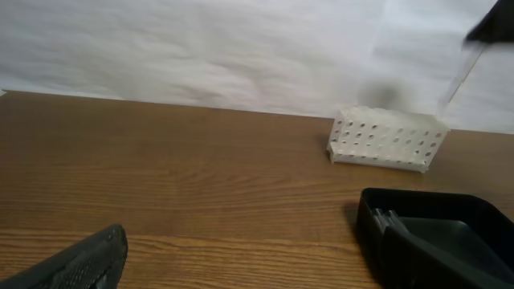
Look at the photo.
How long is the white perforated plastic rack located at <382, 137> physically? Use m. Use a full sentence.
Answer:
Based on the photo, the length of the white perforated plastic rack located at <382, 137> is estimated at 0.190 m.
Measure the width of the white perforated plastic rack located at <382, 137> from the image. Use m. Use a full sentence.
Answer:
A gripper closing on the white perforated plastic rack located at <382, 137> needs an opening of about 0.103 m.
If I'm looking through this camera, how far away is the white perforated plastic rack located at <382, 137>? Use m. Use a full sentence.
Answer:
Measured from the camera, the white perforated plastic rack located at <382, 137> is 0.466 m away.
